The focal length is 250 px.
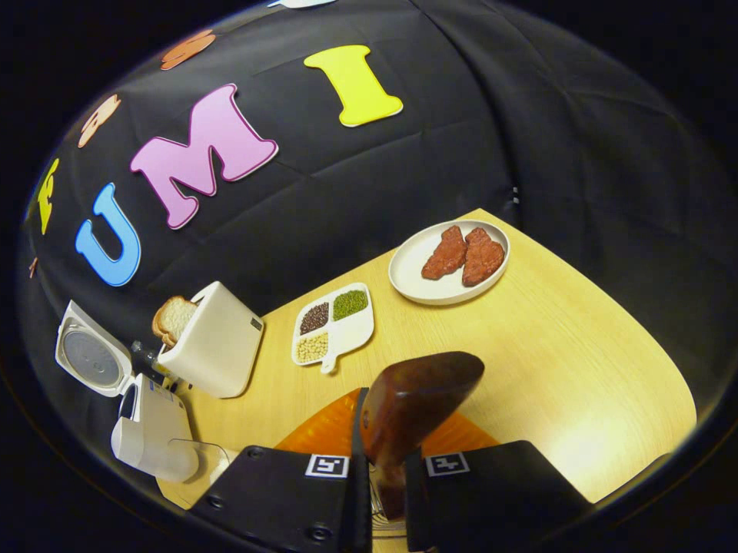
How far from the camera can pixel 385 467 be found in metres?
0.071

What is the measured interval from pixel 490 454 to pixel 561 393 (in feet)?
0.590

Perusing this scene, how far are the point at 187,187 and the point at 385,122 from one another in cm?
51.8

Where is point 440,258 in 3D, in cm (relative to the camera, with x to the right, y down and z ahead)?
(11.9, -3.4, 39.8)

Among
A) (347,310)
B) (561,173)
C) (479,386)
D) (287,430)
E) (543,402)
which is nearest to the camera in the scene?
(543,402)

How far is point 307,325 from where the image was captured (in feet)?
1.421

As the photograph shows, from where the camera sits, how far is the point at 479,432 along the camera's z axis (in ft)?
0.258

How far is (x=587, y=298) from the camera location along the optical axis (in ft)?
0.691

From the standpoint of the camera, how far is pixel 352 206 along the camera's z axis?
1.944 feet

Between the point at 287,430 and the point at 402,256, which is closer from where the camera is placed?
the point at 287,430

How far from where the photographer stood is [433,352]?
0.280 metres

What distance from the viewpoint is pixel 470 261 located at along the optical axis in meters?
0.352

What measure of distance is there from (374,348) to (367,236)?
1.282 ft

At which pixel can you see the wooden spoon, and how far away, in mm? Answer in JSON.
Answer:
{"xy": [413, 403], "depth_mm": 55}

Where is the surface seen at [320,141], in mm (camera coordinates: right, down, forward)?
(-118, -355, 489)

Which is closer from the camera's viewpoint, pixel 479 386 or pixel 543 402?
pixel 543 402

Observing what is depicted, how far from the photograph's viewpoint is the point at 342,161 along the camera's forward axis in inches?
20.79

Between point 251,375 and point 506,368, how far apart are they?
438mm
